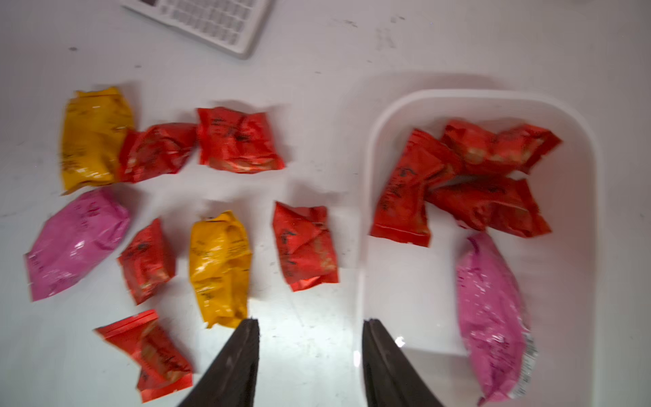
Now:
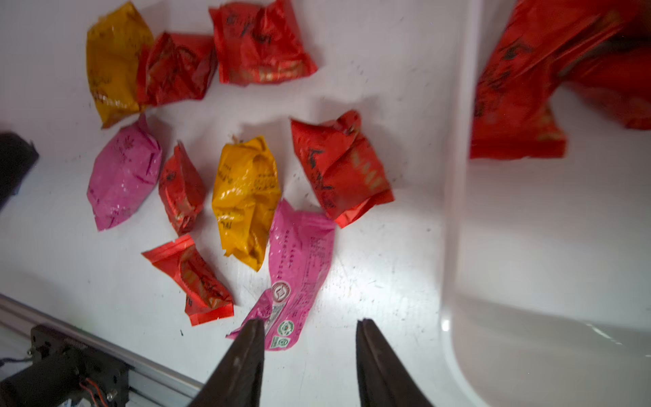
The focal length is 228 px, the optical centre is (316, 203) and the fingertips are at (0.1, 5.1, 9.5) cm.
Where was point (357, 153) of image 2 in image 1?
[320, 241]
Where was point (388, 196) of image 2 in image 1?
[335, 278]
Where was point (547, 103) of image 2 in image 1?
[423, 209]
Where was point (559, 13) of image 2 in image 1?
[428, 156]
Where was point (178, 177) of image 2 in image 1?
[154, 248]
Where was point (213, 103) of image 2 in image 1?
[187, 178]
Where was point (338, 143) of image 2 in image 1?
[308, 231]
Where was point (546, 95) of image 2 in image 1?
[420, 205]
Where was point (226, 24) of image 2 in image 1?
[211, 124]
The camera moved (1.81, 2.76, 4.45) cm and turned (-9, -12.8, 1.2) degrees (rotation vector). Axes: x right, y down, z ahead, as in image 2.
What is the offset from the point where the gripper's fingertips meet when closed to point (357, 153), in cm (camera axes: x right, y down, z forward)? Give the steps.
Match in image 1: (320, 241)
Lens distortion: small, but non-square pixels can throw off triangulation
Depth ≈ 16.2 cm
Right of the camera ≈ 2.9 cm
Down from the camera ≈ -3.3 cm
From the fingertips = (right, down, depth) - fingertips = (2.9, -3.3, 16.2) - (0.1, 5.1, 9.5) = (2.8, -8.4, 6.7) cm
Between the fingers? no
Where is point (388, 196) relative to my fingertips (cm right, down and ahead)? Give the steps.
Match in image 1: (335, 278)
Lens distortion: small, but non-square pixels can throw off triangulation
Depth ≈ 17.6 cm
Right of the camera = (x - centre x) * depth / focal length = (388 - 316) * 17.6 / 228 = 5.6 cm
Down from the camera = (y - centre y) * depth / focal length = (196 - 203) * 17.6 / 228 = -0.5 cm
From the fingertips = (right, down, depth) - fingertips = (5.6, -0.5, 17.6) - (0.1, 5.1, 9.5) = (5.5, -5.6, 8.1) cm
Between the fingers? no
